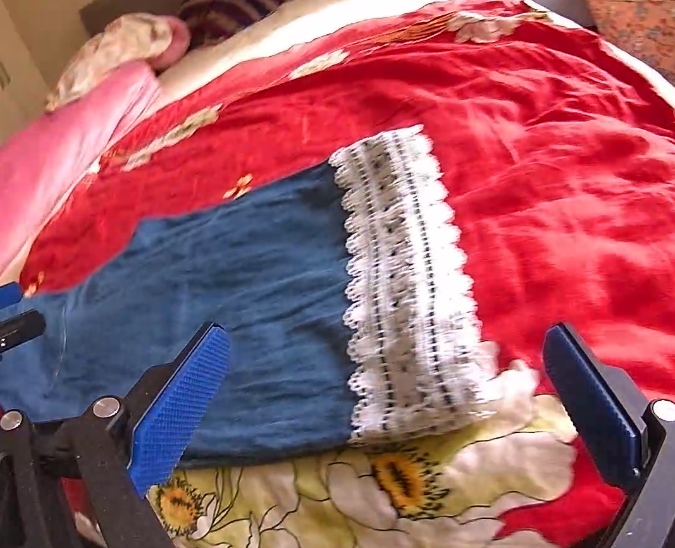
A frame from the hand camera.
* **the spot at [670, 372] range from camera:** 11.9 centimeters
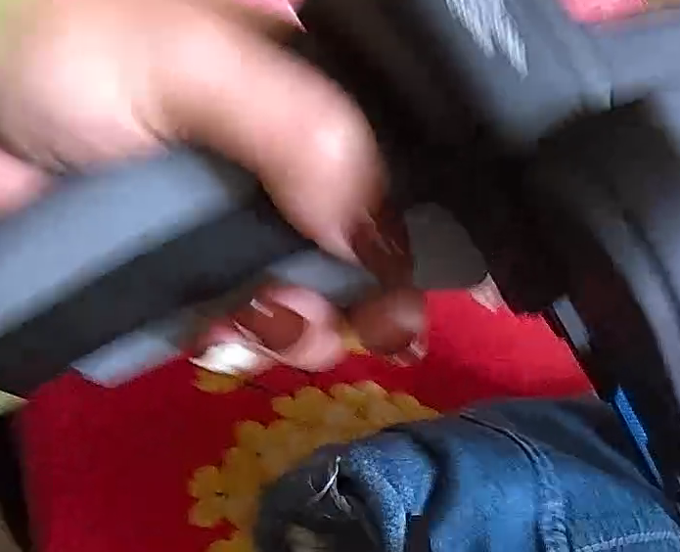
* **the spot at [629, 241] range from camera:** 7.0 centimeters
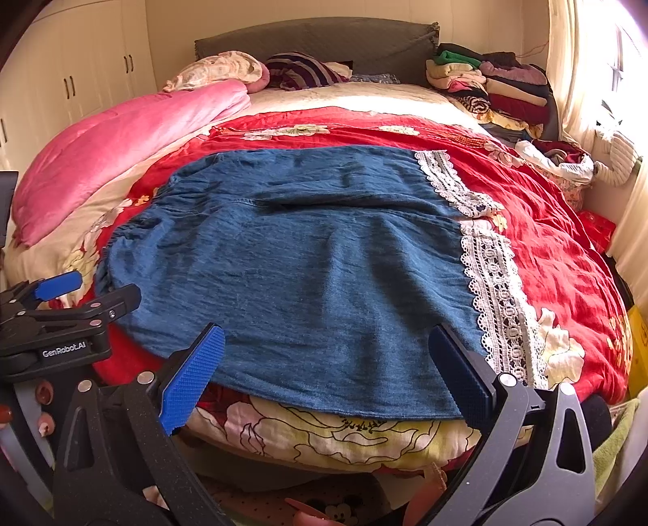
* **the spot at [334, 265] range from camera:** 22.4 centimeters
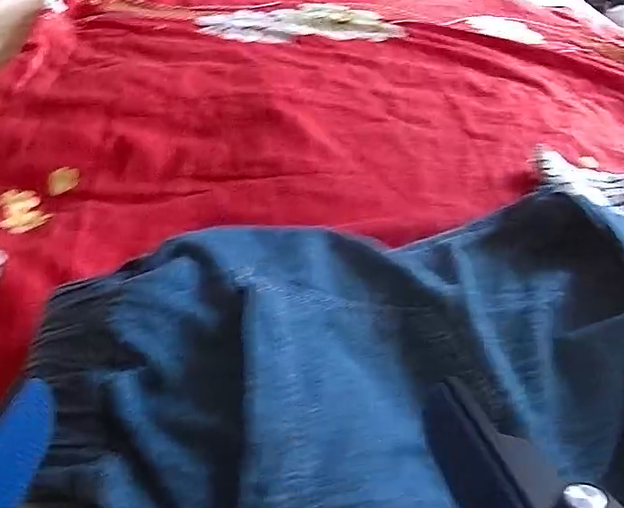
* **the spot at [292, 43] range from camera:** 47.4 centimeters
